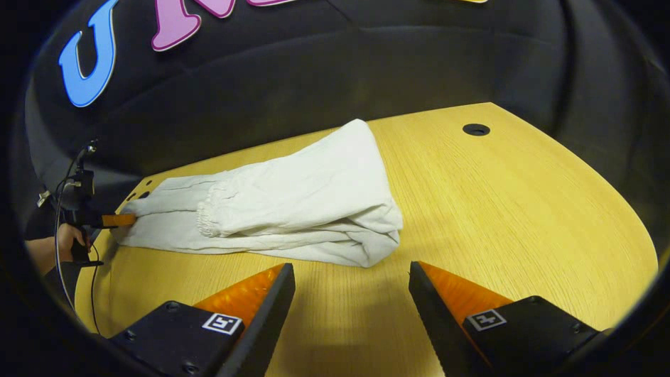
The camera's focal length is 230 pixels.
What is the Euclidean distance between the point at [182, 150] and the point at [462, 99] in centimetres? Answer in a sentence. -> The point at [462, 99] lies at a distance from the point at [182, 150] of about 72.8 centimetres.
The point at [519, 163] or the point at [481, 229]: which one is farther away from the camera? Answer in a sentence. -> In terms of distance to the camera, between the point at [519, 163] and the point at [481, 229] the larger belongs to the point at [519, 163].
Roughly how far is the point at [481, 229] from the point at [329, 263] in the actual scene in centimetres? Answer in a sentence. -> The distance from the point at [481, 229] to the point at [329, 263] is 17.9 centimetres.
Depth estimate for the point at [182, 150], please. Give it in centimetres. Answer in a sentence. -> The point at [182, 150] appears at a camera distance of 50.1 centimetres.
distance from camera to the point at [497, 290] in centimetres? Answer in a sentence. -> From the viewpoint of this photo, the point at [497, 290] is 15.6 centimetres away.
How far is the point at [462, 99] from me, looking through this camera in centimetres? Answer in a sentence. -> The distance between the lens and the point at [462, 99] is 44.5 centimetres.
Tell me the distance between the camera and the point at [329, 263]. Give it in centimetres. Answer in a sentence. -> The distance from the camera to the point at [329, 263] is 24.6 centimetres.
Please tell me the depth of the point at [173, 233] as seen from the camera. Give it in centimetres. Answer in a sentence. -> In camera coordinates, the point at [173, 233] has a depth of 34.3 centimetres.
